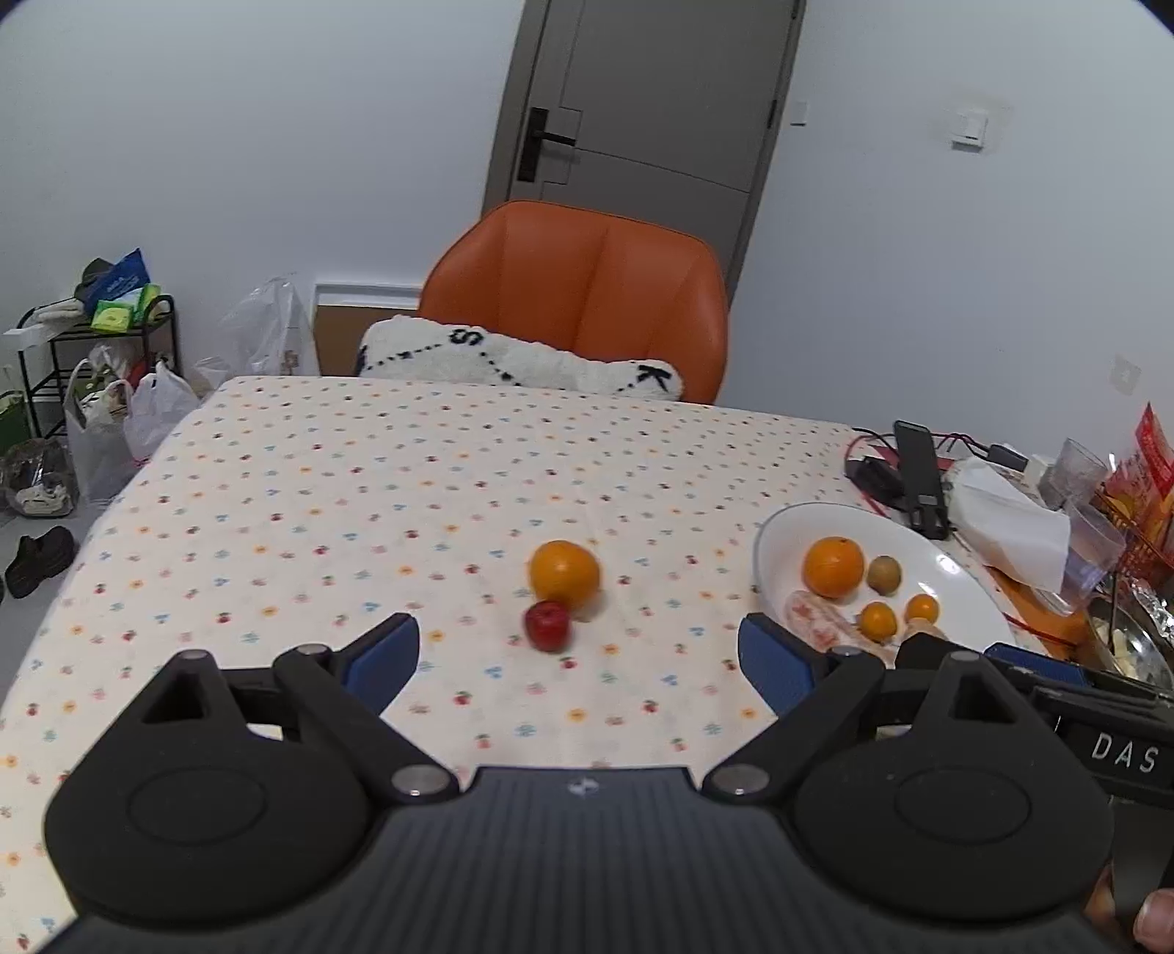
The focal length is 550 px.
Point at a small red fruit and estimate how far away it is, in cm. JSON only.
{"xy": [548, 621], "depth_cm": 25.6}
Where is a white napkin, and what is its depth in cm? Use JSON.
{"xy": [1021, 538], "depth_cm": 38.5}
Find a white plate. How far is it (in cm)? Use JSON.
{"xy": [972, 621], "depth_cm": 30.3}
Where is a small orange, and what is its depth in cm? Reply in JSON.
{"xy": [833, 564], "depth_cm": 31.5}
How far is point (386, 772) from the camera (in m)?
0.06
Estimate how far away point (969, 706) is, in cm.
7.6
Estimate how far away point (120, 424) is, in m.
1.07
